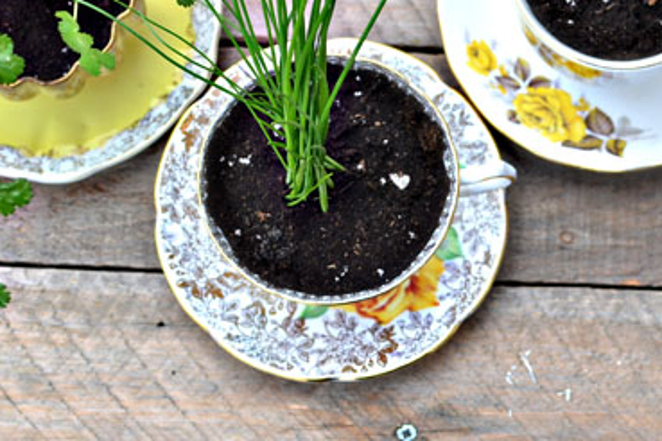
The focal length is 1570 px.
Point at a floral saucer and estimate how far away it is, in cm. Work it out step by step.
Position in the image: (347, 325)
Edge pixels: (171, 285), (505, 239)
Size in pixels = sqrt((505 - 171)**2 + (285 - 239)**2) = 337 px
True size ~ 13.5 cm
Depth = focal length * true size / size in pixels = 1570 * 13.5 / 337 = 62.9 cm
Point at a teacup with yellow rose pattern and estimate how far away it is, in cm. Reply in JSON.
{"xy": [531, 24], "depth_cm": 60.1}
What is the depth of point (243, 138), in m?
0.57
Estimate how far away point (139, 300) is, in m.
0.64
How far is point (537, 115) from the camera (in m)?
0.64
